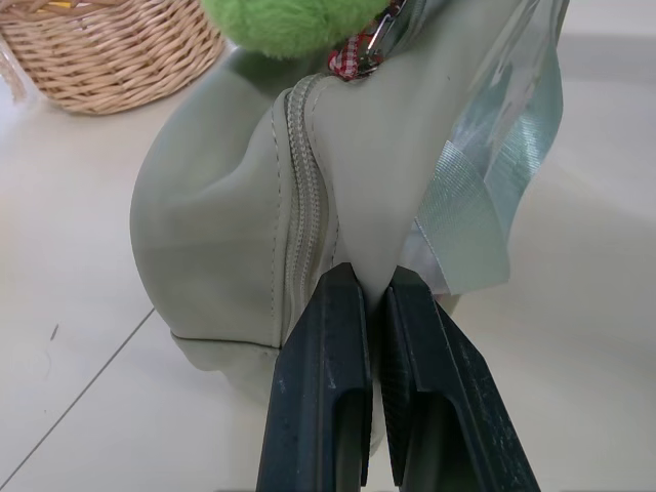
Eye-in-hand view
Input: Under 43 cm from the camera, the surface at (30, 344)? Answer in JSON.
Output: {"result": true}
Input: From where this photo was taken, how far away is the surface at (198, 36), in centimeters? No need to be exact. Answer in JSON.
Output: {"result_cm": 37}
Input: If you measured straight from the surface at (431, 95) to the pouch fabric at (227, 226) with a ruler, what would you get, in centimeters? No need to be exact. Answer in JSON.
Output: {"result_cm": 6}
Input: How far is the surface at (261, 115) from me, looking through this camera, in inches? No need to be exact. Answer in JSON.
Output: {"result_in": 4}
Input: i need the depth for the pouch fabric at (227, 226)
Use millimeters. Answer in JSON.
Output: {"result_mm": 105}
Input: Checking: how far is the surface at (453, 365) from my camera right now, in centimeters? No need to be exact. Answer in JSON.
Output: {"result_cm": 6}
